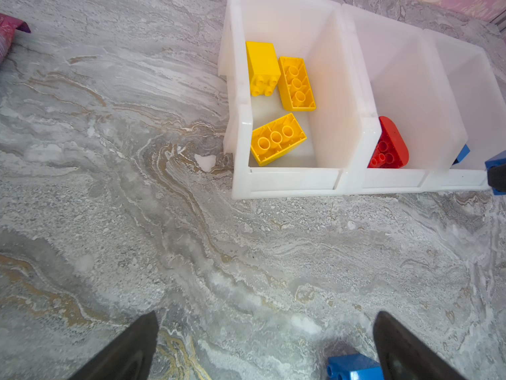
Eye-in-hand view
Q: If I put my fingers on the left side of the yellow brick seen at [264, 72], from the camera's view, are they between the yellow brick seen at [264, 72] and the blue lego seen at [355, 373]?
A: no
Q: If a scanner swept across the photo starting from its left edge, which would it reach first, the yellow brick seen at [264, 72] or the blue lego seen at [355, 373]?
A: the yellow brick
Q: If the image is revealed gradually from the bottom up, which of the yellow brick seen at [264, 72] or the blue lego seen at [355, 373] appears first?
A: the blue lego
